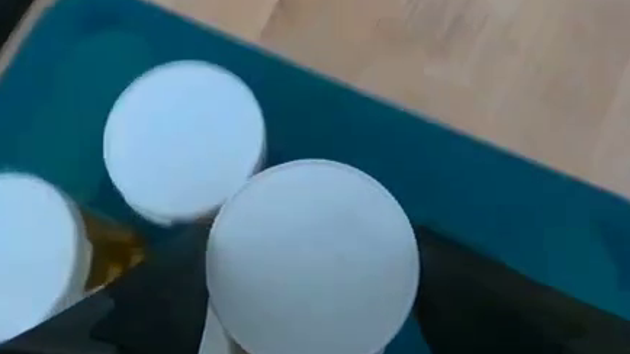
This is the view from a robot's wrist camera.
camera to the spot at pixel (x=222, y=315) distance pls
The depth is 95 mm.
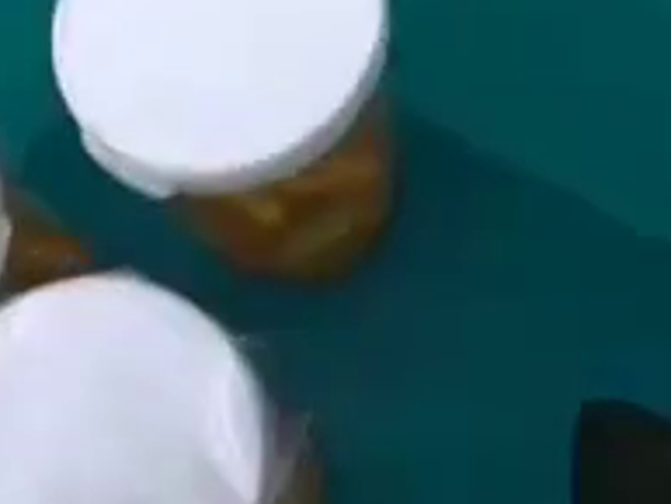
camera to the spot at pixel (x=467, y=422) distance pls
The depth is 195 mm.
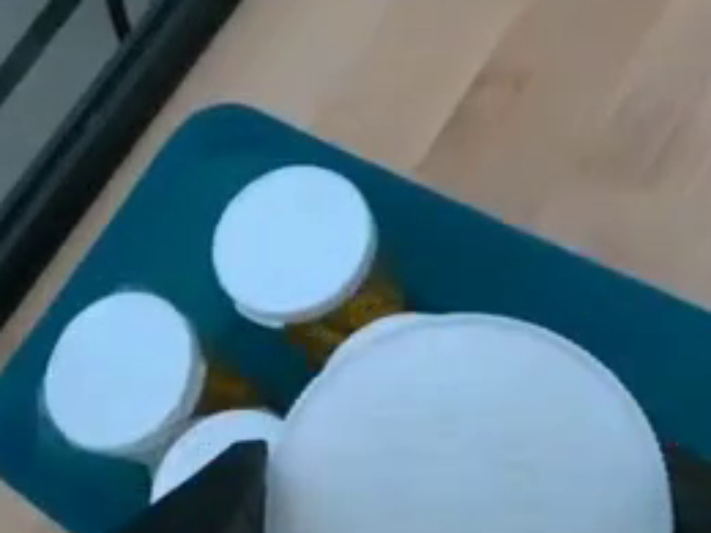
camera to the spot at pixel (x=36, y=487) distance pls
The depth is 232 mm.
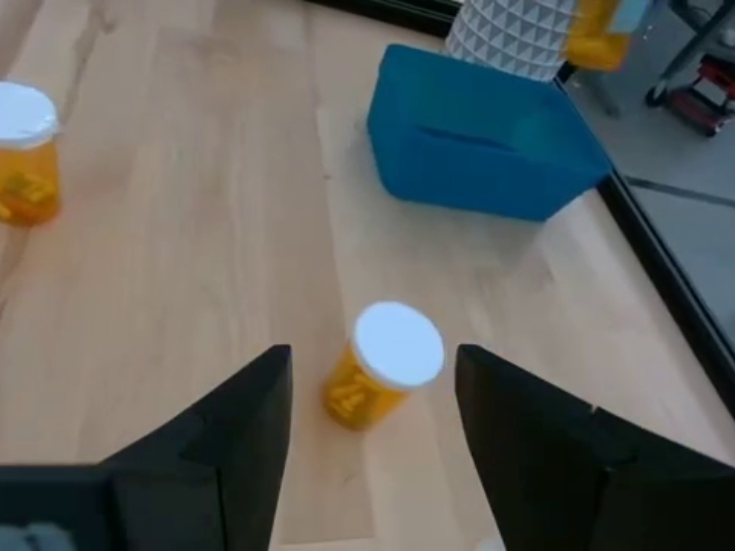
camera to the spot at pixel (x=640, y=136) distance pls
The depth is 2857 mm.
